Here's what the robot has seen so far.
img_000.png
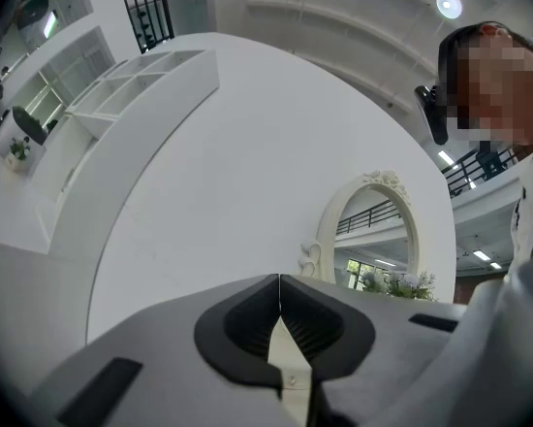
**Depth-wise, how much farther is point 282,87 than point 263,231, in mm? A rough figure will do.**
265

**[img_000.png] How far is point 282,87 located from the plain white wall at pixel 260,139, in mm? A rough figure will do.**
535

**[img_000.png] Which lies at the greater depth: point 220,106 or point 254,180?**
point 220,106

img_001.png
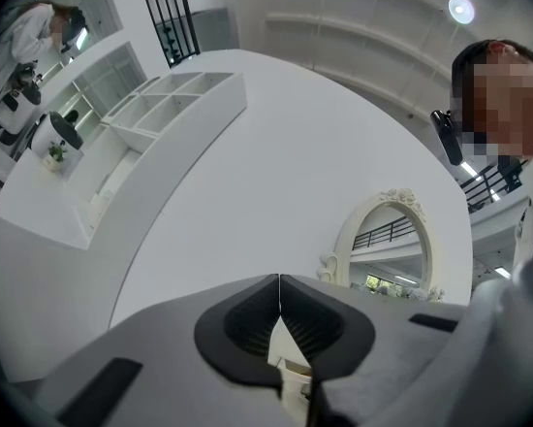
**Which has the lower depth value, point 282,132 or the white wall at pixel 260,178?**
white wall at pixel 260,178

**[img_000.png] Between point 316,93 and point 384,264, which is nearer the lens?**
point 384,264

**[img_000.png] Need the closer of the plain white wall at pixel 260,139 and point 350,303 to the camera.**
point 350,303

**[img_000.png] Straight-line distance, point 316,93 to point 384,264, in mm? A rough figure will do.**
1104

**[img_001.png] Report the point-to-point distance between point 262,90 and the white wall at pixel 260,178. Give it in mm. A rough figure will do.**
889

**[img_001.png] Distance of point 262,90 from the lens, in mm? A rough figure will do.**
974

